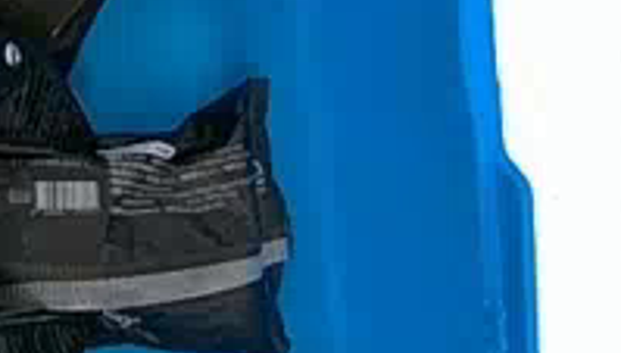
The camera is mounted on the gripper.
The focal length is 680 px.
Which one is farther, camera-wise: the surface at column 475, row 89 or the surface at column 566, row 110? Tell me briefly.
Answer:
The surface at column 566, row 110.
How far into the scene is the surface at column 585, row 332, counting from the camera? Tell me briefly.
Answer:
Looks like 35.3 cm.
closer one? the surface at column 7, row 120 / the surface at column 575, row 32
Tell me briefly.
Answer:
Pretty sure it's the surface at column 7, row 120.
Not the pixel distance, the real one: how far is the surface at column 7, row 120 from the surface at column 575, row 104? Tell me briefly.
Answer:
Roughly 27.5 cm in a straight line.
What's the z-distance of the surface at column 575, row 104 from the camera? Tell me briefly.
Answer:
Roughly 34.0 cm.
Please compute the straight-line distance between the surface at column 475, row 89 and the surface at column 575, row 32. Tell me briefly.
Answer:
I get 16.0 cm.
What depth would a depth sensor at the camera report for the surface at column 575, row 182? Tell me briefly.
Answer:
Roughly 34.2 cm.
